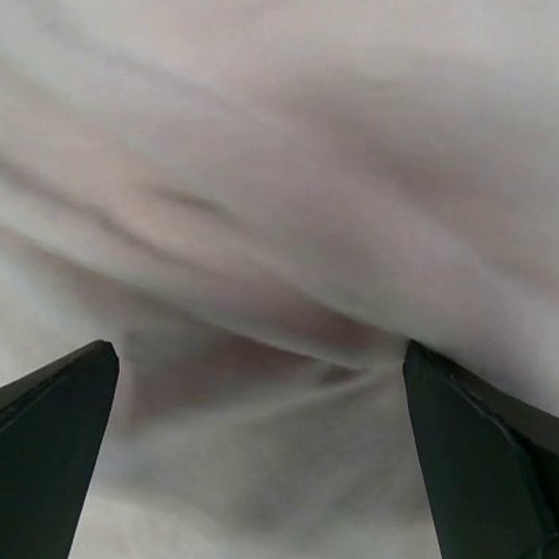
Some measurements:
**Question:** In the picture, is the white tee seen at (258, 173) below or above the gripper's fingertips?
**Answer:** above

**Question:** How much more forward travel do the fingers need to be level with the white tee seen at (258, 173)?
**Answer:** about 3.3 cm

